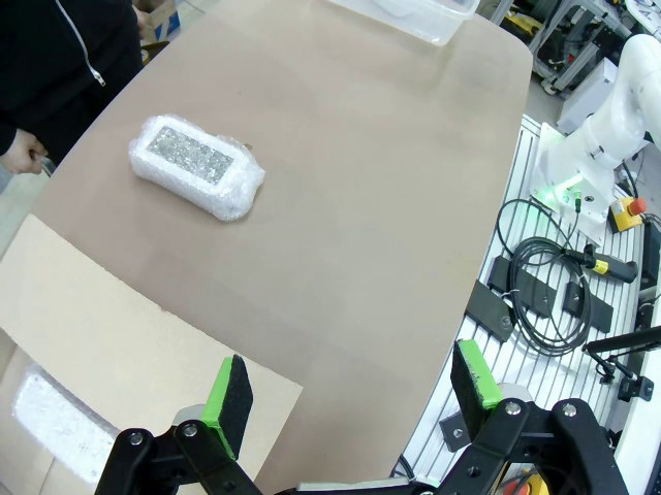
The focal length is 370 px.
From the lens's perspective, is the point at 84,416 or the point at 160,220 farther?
the point at 160,220

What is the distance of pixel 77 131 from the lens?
1.961 feet

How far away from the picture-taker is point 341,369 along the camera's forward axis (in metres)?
0.419

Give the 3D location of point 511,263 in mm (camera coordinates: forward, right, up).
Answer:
(639, 337, -24)

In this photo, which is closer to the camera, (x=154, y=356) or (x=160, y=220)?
(x=154, y=356)

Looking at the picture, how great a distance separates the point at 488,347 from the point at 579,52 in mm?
2042

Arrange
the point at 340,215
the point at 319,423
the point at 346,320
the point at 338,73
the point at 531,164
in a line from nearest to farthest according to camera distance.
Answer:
the point at 319,423 < the point at 346,320 < the point at 340,215 < the point at 338,73 < the point at 531,164

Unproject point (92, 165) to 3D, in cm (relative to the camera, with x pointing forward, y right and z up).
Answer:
(44.5, -33.7, 12.1)

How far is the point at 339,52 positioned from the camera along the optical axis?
566 mm

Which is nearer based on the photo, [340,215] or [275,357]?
[275,357]

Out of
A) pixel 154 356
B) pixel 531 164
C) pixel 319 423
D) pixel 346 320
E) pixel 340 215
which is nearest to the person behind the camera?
pixel 154 356

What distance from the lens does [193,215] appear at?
0.446 meters

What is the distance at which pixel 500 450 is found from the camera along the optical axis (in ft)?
0.247

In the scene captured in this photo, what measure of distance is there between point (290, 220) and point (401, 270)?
0.502ft

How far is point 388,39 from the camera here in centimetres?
59.5

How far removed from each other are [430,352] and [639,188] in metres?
2.154

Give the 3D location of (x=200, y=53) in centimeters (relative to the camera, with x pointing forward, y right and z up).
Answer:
(52.8, -21.2, 32.5)

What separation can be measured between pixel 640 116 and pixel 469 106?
1.086ft

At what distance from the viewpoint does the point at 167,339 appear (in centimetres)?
30.0

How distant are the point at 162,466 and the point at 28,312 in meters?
0.317

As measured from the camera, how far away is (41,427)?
0.948ft

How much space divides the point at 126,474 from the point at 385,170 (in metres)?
0.482

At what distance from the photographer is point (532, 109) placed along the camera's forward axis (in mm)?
1869
